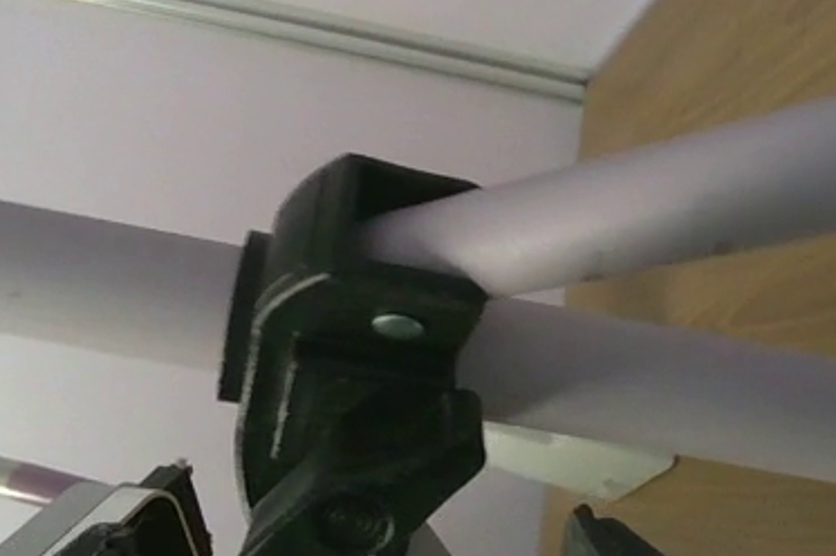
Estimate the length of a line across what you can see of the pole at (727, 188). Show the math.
Real size ≈ 1.2 cm
Opposite edges: (712, 131), (743, 248)
Size in the image = √((743 − 712)² + (248 − 131)²) = 121 px
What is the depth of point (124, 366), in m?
0.774
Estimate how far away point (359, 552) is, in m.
0.104
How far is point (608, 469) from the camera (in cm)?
54.2
